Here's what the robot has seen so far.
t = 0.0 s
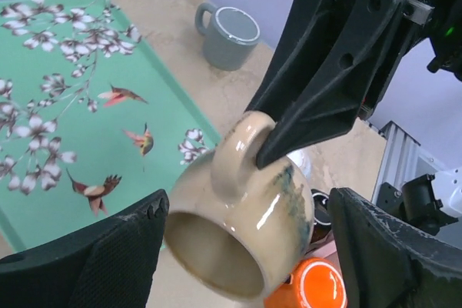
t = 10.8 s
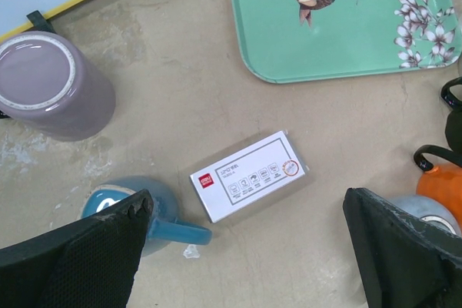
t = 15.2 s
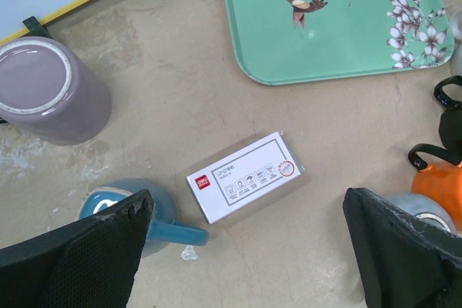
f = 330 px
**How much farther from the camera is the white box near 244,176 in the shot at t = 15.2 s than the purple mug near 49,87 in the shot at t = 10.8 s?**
65 millimetres

